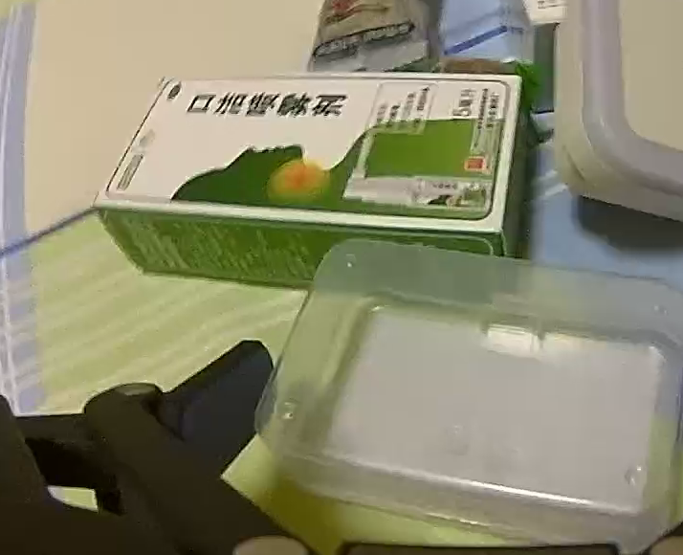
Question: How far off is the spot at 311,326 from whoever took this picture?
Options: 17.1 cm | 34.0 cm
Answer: 17.1 cm

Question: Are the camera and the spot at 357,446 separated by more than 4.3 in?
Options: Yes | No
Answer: Yes

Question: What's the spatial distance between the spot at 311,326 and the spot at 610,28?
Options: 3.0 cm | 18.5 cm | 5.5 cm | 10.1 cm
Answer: 10.1 cm

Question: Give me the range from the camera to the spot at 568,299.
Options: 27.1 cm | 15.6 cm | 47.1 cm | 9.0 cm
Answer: 15.6 cm

